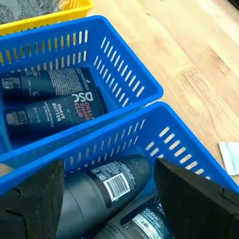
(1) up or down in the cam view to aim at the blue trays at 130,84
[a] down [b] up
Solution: b
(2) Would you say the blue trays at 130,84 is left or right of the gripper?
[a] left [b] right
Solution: b
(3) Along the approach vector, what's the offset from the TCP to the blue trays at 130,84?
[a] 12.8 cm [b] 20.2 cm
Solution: a
